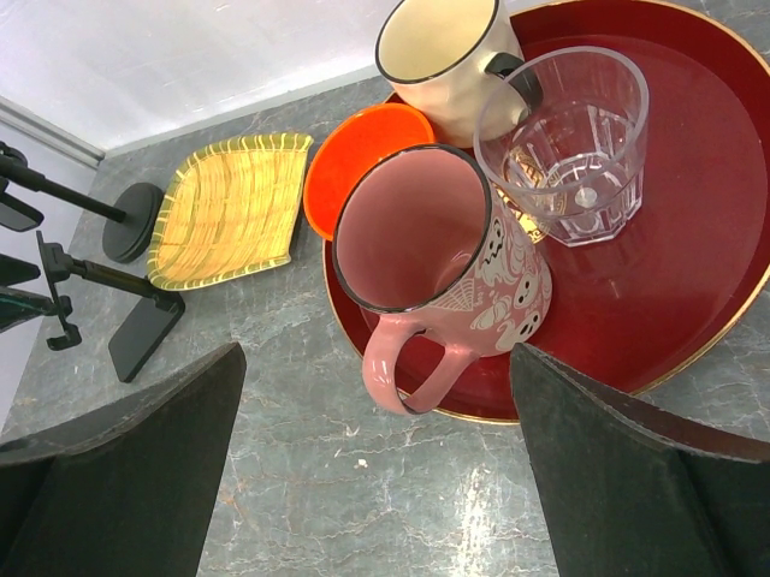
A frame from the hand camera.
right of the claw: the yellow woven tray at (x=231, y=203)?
No
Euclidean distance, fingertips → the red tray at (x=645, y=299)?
7.6 inches
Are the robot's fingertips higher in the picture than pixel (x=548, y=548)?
Yes
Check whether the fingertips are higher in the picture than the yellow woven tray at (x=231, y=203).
No
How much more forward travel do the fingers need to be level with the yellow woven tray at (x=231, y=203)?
12.5 inches
